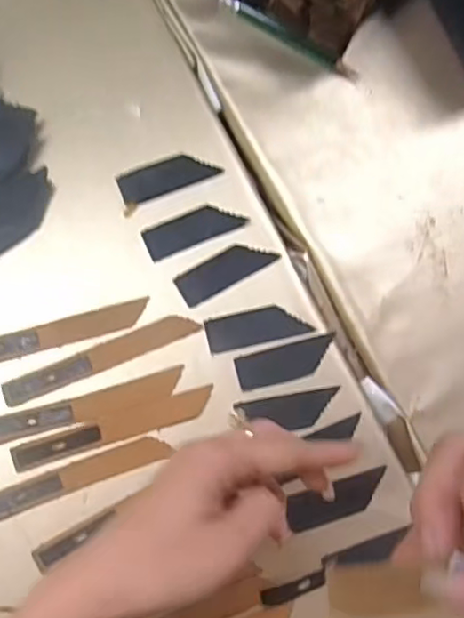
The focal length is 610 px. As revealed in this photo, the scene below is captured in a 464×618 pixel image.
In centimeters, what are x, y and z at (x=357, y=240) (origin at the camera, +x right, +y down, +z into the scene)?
(8.0, -4.2, 40.5)

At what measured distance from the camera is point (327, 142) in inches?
16.47

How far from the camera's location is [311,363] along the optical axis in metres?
0.388

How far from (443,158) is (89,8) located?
0.834 ft

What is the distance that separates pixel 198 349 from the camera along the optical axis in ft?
1.268

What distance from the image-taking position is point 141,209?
40.6 centimetres

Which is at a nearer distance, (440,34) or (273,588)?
(273,588)

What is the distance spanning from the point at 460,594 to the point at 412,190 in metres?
0.289

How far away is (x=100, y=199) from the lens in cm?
40.7

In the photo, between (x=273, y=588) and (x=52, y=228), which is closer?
(x=273, y=588)

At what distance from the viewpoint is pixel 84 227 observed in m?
0.404

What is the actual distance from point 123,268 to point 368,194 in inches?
6.49

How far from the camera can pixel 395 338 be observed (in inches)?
15.43

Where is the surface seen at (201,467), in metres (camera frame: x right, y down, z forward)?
(-0.014, 0.070, 0.264)

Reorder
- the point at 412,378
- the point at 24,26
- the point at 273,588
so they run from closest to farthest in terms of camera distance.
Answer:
the point at 273,588, the point at 412,378, the point at 24,26

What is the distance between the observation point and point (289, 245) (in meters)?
0.405

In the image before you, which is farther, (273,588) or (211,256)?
(211,256)

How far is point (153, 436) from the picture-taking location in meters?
0.371

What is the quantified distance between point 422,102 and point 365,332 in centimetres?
15.7

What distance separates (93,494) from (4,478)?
0.056 meters

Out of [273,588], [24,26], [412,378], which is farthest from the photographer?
[24,26]

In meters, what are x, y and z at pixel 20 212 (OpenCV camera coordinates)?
(-0.137, -0.061, 0.400)

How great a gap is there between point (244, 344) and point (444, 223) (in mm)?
150
